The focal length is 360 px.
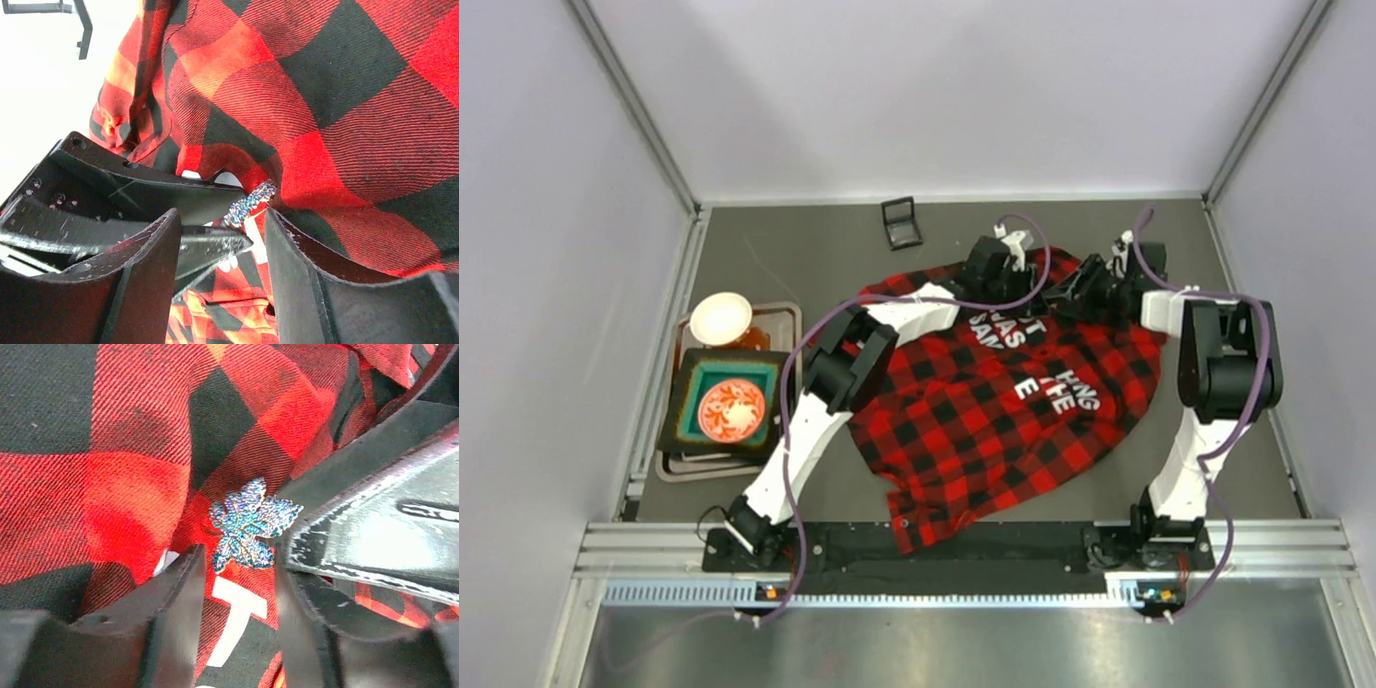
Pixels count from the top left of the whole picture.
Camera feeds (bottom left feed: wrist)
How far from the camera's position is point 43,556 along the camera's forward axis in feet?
0.336

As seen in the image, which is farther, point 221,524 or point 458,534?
point 221,524

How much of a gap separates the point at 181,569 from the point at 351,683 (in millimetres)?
66

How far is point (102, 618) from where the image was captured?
7.4cm

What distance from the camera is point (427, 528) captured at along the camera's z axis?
100mm

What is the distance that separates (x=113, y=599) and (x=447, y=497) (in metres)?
0.102

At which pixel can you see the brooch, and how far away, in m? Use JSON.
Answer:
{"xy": [253, 532], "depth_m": 0.142}

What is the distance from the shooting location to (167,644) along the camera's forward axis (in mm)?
81

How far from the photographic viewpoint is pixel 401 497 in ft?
0.322

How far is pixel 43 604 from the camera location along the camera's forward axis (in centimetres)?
9.8

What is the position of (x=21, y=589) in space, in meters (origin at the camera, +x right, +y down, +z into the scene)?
(-0.056, 0.020, 0.098)

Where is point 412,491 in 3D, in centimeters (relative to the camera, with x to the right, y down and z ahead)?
(5.0, -0.7, 9.8)

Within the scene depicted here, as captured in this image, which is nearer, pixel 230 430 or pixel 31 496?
pixel 31 496

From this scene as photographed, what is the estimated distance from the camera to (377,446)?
0.469 feet

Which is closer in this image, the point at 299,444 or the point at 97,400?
the point at 97,400

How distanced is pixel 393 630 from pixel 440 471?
0.239ft

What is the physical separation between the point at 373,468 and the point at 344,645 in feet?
0.356

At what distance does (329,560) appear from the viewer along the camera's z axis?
0.104 metres
